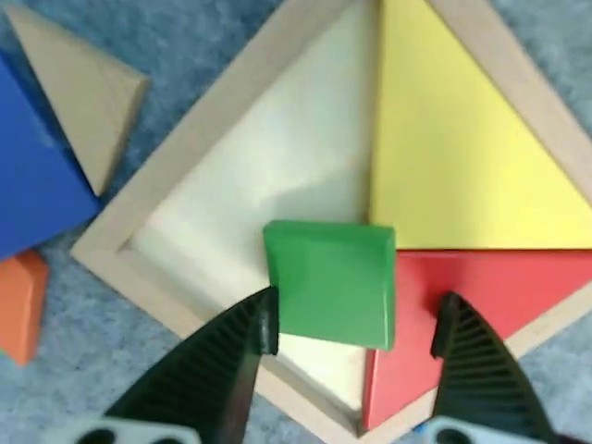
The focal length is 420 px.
Q: hey which is further back, point (578, 237) or point (43, 412)
A: point (43, 412)
Q: Under 200 mm from the camera, point (339, 64)? Yes or no?
A: Yes
Q: What distance separates point (76, 259) from the camera in millimeters? Leave out the unit.
A: 119
Q: Where along the depth axis is point (28, 140), counting from the camera in millimeters? Leave out the unit.
A: 105
Q: Let me know the depth of point (6, 105). Answer in millimeters. Leave out the unit.
A: 102
Q: quick q: point (297, 240) under 250 mm from the cam? Yes or no?
A: Yes
